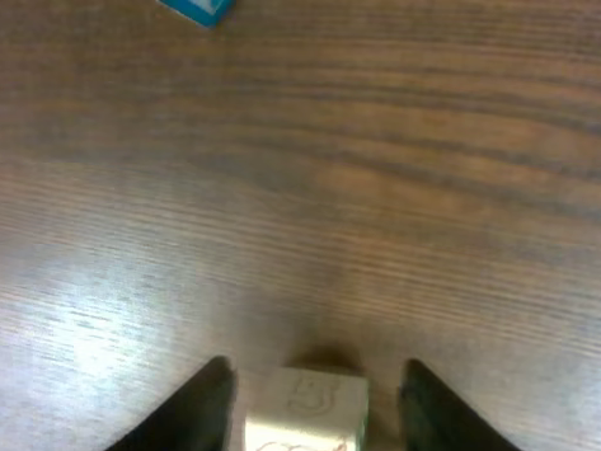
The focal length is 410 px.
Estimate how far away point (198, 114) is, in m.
0.129
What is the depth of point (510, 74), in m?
0.107
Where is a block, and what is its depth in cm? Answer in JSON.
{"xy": [308, 414], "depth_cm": 10.9}
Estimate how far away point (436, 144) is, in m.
0.114
